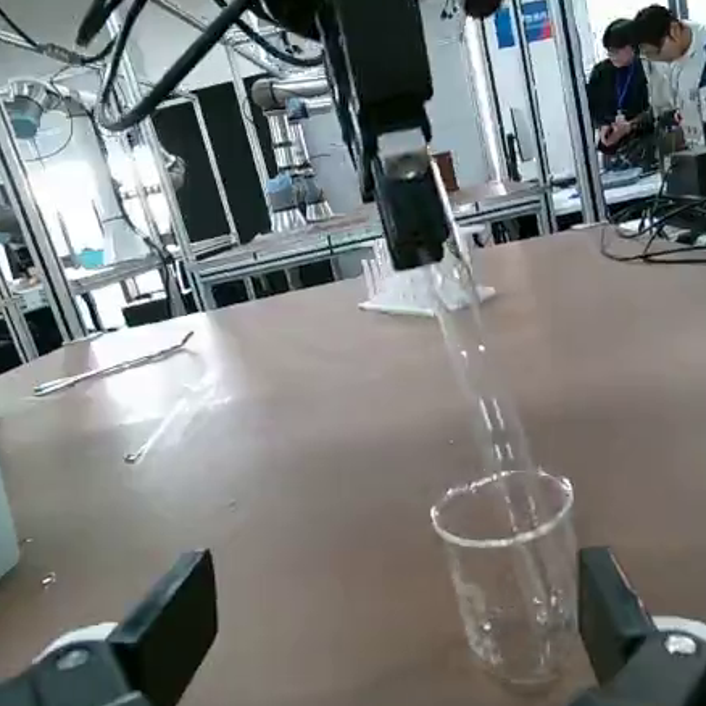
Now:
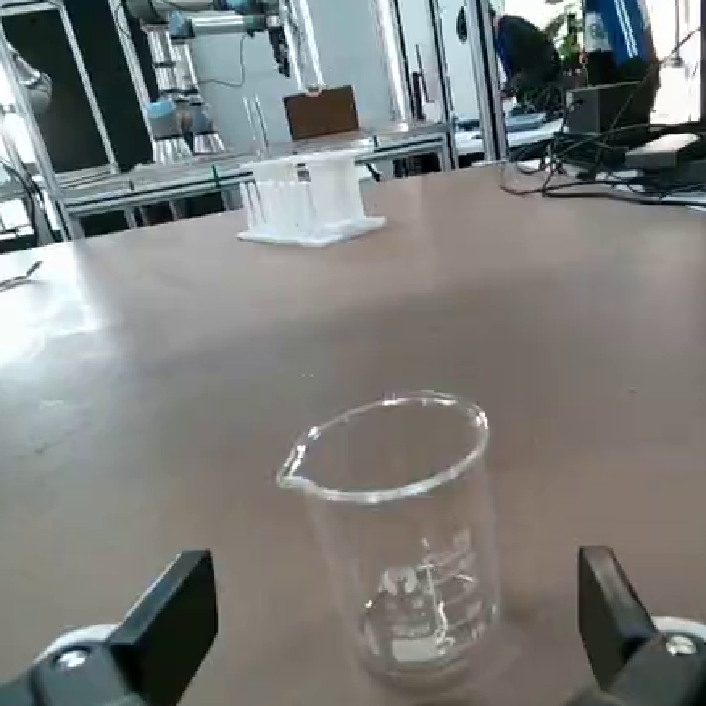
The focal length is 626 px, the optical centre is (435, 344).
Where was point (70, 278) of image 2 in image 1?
[218, 347]
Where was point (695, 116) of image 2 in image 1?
out of view
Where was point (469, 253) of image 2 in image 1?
[578, 324]
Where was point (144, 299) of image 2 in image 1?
[287, 368]
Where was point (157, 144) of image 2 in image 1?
[274, 215]
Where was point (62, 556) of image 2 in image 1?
[274, 590]
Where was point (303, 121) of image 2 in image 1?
hidden
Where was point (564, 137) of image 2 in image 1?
[664, 200]
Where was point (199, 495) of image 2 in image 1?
[371, 545]
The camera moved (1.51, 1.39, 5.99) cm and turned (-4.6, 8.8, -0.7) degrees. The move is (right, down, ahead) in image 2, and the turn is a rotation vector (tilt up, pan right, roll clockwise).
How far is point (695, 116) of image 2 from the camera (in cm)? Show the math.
Match in image 1: out of view, so can't triangulate
Depth ≈ 86.5 cm
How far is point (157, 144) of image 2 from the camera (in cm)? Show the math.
Match in image 1: (274, 215)
Lens distortion: small
Corrected for the turn = (274, 215) rotated by (4.6, -8.8, 0.7) degrees = (164, 150)
Disparity in x = 164 - 157 = 7 px, too small to triangulate
Depth ≈ 251.9 cm
